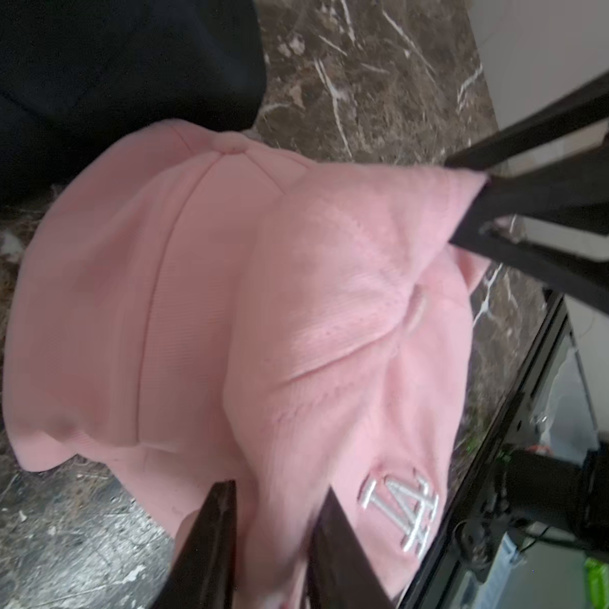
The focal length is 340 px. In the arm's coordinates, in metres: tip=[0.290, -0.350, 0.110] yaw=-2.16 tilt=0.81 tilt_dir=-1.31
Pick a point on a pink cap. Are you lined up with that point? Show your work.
Pink cap: at (207, 259)
Where the gripper would land if lowered vertically: (161, 426)
Gap right in the picture ≈ -0.011 m (measured parallel to the ground, though from here the point appears right of the landing spot)
Gap up in the picture ≈ 0.066 m
Picture right, in the arm's axes = (cos(yaw), sin(yaw)) = (cos(-2.16), sin(-2.16)) = (-0.556, -0.831)
Picture up, in the arm's axes = (-sin(yaw), cos(yaw)) = (0.831, -0.556)
Move = gap right × picture right + gap up × picture up = -0.011 × (-0.556, -0.831) + 0.066 × (0.831, -0.556) = (0.061, -0.028) m
Target = tip + move = (0.290, -0.350) + (0.061, -0.028) = (0.351, -0.378) m
Distance to move = √(0.061² + (-0.028)²) = 0.067 m
Lined up (within 0.02 m)? 0.067 ≥ 0.02, so no
